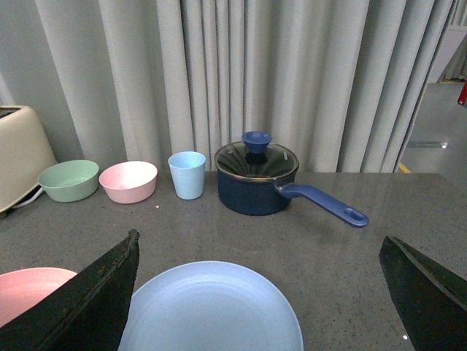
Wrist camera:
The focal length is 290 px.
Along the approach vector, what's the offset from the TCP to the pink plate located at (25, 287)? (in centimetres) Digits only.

18.9

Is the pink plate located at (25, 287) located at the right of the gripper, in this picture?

no

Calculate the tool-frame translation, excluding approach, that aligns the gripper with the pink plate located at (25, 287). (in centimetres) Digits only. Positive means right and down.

(-29.3, 25.4)

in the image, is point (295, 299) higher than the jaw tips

no

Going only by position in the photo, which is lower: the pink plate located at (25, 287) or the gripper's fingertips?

the pink plate located at (25, 287)

